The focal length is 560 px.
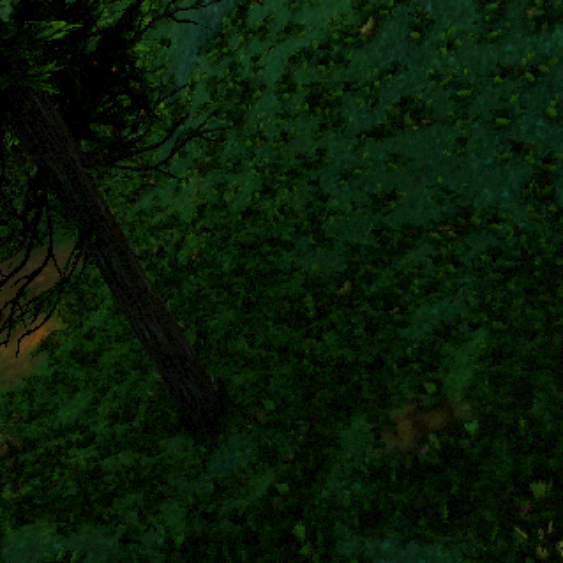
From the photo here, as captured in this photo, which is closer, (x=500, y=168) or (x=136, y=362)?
(x=500, y=168)

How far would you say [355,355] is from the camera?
11512mm

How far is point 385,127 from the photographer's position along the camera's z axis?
14.3m

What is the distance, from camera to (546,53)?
40.9 feet

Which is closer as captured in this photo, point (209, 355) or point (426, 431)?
point (426, 431)

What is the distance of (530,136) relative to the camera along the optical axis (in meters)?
12.2

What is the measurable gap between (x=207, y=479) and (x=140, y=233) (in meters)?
11.3

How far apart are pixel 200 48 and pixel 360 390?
1725 cm

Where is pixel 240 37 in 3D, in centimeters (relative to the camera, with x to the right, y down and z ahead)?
(-151, -786, 2066)

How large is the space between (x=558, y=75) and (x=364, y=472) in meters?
8.49

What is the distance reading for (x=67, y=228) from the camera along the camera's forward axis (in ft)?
76.1

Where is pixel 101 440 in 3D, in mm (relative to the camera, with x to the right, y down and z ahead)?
(-4377, 3866, 12873)

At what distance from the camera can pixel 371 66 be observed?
16.1 meters

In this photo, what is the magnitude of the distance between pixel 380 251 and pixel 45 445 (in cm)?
972

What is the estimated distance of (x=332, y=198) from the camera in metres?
14.8

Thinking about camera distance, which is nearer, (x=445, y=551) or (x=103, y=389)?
(x=445, y=551)

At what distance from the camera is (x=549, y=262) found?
34.0 ft

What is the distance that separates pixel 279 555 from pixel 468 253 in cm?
683

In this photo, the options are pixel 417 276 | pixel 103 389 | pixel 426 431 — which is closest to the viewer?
pixel 426 431

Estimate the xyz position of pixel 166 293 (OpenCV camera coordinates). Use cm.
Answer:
(-334, 45, 1618)

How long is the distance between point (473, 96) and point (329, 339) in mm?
5923

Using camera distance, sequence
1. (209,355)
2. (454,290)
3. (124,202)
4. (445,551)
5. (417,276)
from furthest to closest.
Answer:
(124,202) → (209,355) → (417,276) → (454,290) → (445,551)

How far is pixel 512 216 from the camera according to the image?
37.9 ft
